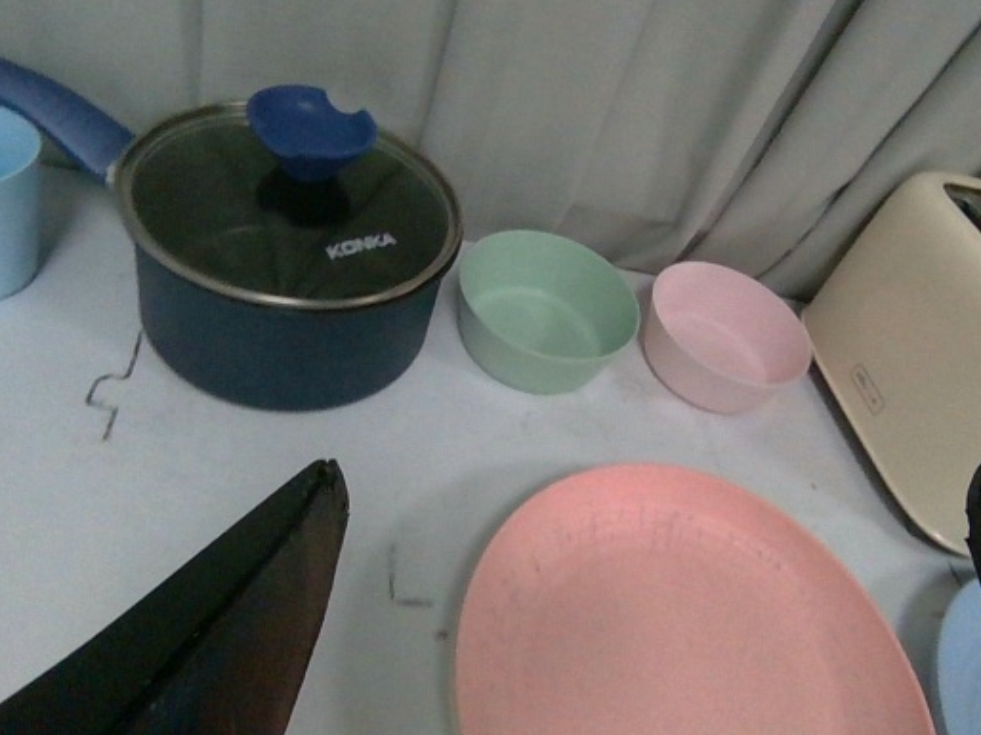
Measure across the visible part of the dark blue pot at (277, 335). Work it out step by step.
Real size ≈ 14.1 cm
Opposite edges: (164, 360), (220, 104)
Size in pixels = √((220 − 164)² + (360 − 104)²) = 262 px
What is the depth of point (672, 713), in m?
0.344
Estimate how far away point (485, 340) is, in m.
0.448
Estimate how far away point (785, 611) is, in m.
0.400
